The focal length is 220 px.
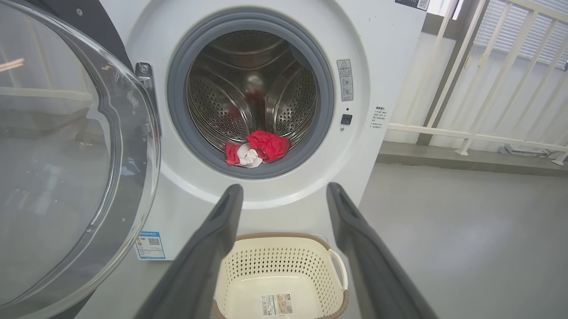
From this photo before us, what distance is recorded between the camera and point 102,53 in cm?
21.6

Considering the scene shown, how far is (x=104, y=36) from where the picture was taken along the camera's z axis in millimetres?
267

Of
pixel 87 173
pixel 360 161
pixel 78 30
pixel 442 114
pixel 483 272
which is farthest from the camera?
pixel 442 114

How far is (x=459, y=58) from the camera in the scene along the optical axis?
4.301 feet

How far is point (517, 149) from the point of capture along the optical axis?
1.665 m

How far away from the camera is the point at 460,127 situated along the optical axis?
155.7cm

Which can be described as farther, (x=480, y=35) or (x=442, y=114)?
(x=442, y=114)

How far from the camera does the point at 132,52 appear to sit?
35.5 centimetres

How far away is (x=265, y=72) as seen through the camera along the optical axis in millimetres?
703

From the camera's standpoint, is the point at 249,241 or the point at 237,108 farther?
the point at 237,108

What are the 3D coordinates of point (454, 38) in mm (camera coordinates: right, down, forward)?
(1061, -721, 1296)

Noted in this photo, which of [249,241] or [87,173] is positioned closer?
[87,173]

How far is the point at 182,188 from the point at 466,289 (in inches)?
34.13

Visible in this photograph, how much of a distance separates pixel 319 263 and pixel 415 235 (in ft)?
1.596

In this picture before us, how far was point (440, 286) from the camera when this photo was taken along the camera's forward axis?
0.630m

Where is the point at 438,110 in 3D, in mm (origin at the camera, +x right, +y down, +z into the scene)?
(1087, -307, 1494)

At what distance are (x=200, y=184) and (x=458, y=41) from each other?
1.695 m

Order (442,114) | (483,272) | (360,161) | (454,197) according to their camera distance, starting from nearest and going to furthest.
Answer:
(360,161) < (483,272) < (454,197) < (442,114)

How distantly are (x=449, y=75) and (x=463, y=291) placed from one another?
132.1 cm

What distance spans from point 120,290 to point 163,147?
0.393m

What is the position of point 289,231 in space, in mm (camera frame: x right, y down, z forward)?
(13, 211, 580)

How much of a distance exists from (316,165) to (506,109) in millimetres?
1814

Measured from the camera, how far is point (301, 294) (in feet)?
1.851
